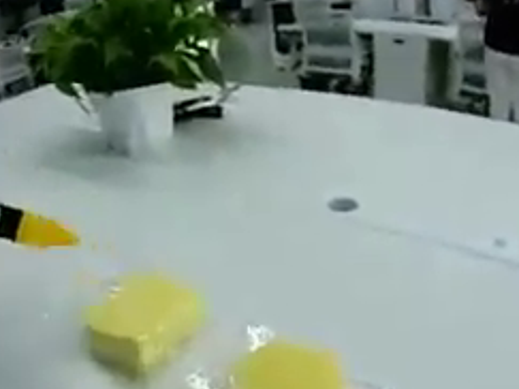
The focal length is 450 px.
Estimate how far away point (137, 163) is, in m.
0.81
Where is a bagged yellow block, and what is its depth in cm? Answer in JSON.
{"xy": [150, 317], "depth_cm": 37.3}
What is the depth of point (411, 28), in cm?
270.0
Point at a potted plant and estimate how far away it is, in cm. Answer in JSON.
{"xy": [116, 56], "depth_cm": 66.6}
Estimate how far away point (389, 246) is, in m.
0.49
